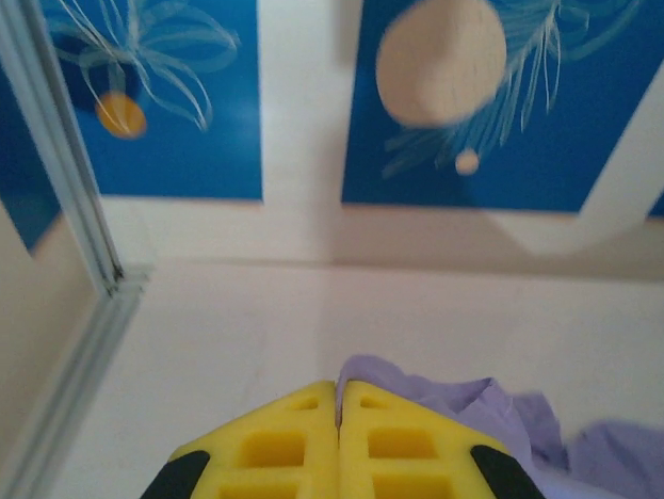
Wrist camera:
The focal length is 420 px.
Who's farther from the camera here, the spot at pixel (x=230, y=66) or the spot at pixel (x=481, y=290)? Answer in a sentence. I'd go with the spot at pixel (x=481, y=290).
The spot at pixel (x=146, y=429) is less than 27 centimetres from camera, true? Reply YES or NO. NO
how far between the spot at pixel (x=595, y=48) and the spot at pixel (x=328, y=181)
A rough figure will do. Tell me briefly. ~40 centimetres
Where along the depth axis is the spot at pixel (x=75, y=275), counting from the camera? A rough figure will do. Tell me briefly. Estimated at 64 centimetres.
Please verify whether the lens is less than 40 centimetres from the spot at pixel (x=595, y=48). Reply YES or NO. NO
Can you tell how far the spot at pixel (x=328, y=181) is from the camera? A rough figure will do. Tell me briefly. 65 centimetres, roughly.
